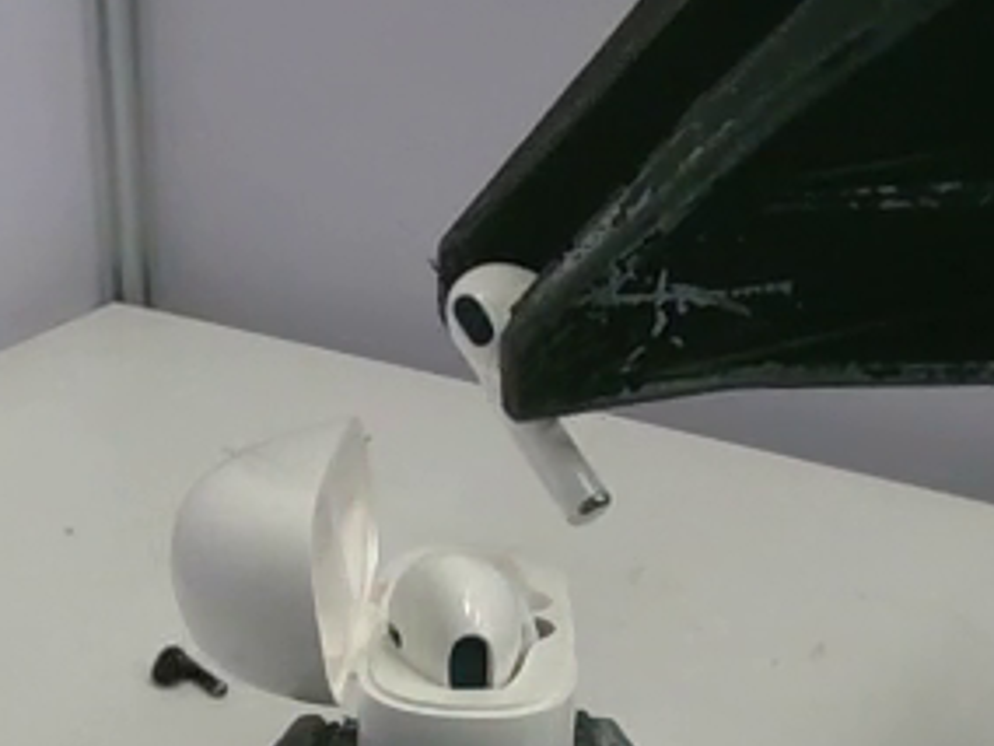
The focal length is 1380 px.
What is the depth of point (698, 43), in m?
0.159
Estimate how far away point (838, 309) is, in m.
0.158
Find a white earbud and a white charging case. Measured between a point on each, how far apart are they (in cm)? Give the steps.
White earbud: at (460, 625), depth ~ 12.6 cm
White charging case: at (281, 586), depth ~ 12.6 cm
Gap in the image plane ~ 1.7 cm
Depth gap = 12.6 - 12.6 = 0.0 cm
Distance = sqrt(gap in the image plane**2 + depth gap**2) = sqrt(1.7**2 + 0.0**2) = 1.7 cm
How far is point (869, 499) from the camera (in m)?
0.749
